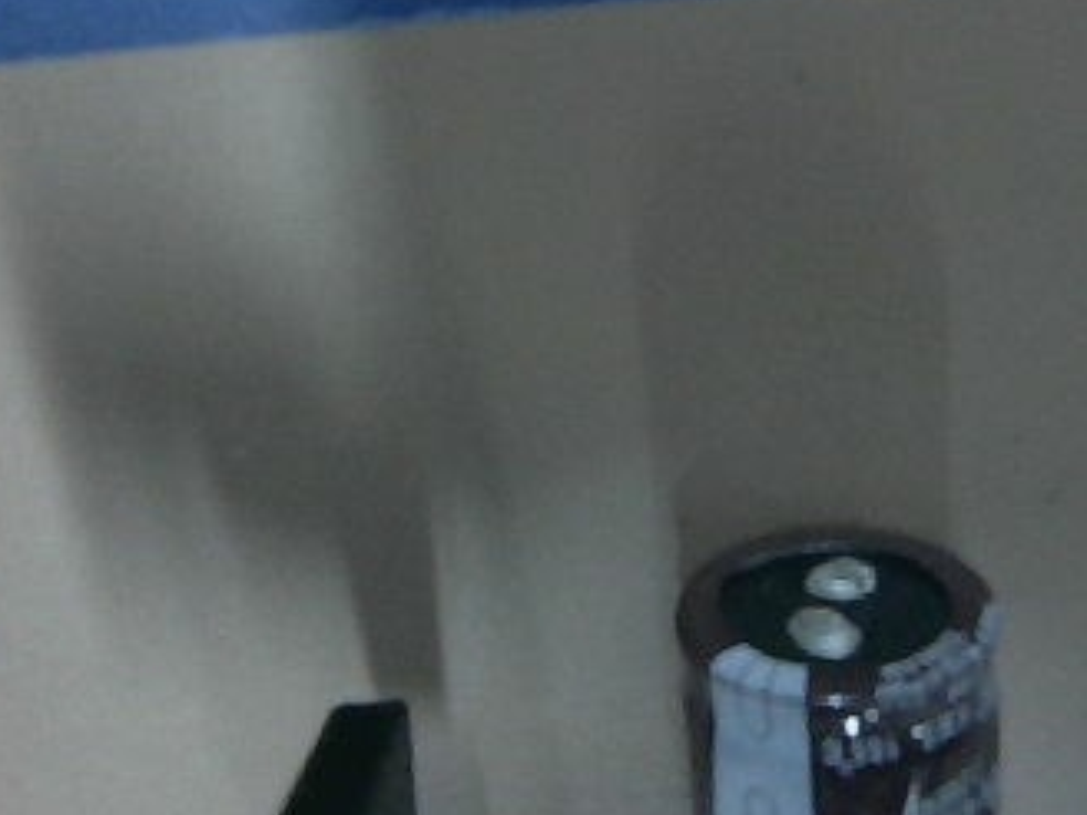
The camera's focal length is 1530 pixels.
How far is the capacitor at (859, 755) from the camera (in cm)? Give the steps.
True size ≈ 2.8 cm
Edges: (693, 758), (994, 753)
Size in pixels = sqrt((994 - 693)^2 + (758 - 753)^2) = 301 px
Distance = focal length * true size / size in pixels = 1530 * 2.8 / 301 = 14.2 cm
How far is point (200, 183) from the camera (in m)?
0.151
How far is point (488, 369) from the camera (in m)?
0.156
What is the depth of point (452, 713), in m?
0.167
